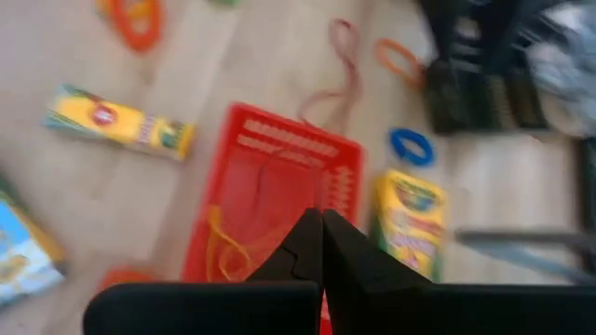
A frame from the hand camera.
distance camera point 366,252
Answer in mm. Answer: 72 millimeters.
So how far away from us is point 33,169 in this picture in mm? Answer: Its depth is about 210 millimeters.
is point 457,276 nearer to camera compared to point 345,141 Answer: no
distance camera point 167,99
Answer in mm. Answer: Depth: 253 millimeters.
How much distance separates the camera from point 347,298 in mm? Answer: 69 millimeters.
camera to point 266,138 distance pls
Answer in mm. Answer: Looks like 246 millimeters.
